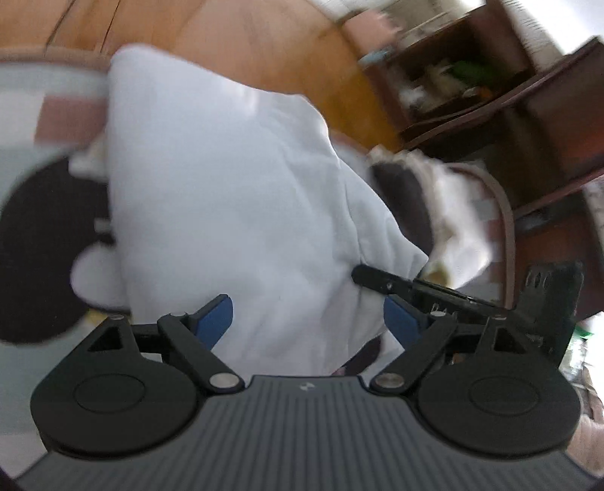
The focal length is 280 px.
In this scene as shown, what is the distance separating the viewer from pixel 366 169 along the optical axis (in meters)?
0.57

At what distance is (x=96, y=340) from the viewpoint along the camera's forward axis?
0.233 feet

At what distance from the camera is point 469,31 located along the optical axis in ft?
2.67

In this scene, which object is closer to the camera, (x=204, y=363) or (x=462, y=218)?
(x=204, y=363)

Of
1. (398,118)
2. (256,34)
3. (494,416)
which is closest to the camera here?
(494,416)

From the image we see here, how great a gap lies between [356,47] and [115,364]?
1.42 metres

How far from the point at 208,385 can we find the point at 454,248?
45.4cm

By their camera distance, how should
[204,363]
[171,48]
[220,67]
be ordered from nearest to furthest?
1. [204,363]
2. [171,48]
3. [220,67]

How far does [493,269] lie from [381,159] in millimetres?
494

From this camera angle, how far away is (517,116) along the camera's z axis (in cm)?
64.1

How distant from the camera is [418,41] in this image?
896mm

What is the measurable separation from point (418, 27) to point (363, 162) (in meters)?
0.99

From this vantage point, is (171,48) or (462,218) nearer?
(171,48)

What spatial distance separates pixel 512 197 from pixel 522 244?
35.7cm

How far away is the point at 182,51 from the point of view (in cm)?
28.2

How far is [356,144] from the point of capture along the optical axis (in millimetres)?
614

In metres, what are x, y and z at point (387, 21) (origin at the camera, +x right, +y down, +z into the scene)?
(0.384, -1.037, 1.007)

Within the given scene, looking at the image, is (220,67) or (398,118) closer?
(220,67)

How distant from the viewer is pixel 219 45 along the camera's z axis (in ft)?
1.14

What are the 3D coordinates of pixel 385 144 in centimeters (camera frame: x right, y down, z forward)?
(24.4, -29.3, 81.6)

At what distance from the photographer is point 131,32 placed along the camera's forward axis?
22.1 cm

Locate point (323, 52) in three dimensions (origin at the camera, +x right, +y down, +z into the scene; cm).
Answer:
(5.2, -57.6, 73.2)
